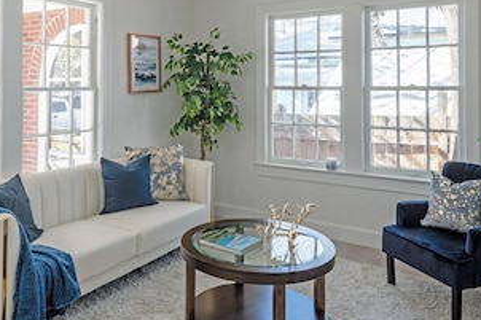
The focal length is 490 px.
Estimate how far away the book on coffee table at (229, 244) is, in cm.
287.9
